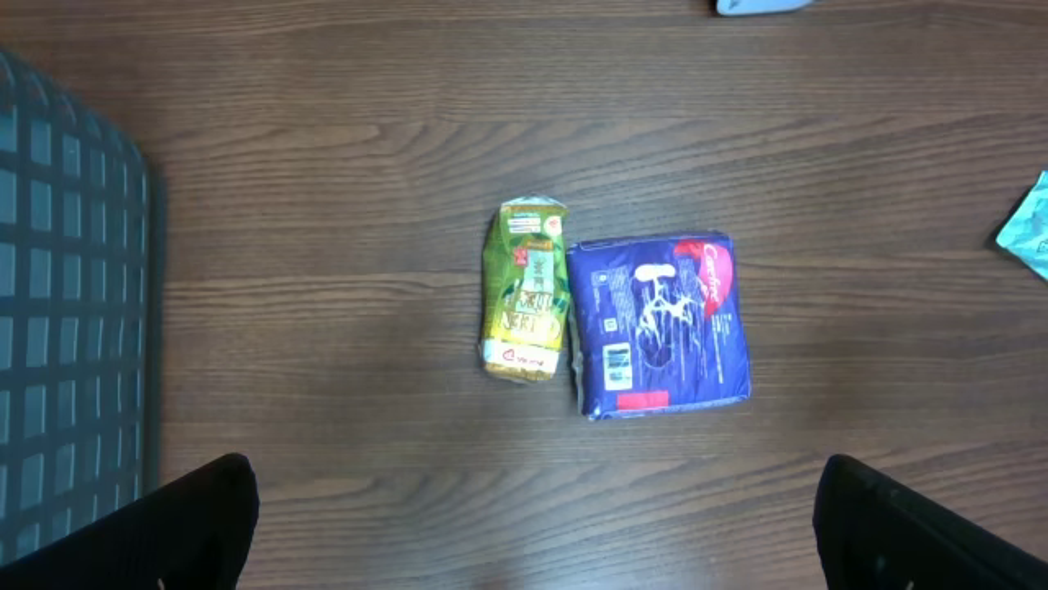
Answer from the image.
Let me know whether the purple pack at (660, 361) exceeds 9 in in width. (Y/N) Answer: N
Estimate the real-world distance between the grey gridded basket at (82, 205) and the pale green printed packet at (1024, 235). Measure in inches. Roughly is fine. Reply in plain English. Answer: In the real scene, the grey gridded basket at (82, 205) and the pale green printed packet at (1024, 235) are separated by 28 in, point to point.
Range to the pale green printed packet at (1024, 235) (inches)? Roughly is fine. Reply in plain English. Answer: The z-distance from the camera to the pale green printed packet at (1024, 235) is 18 in.
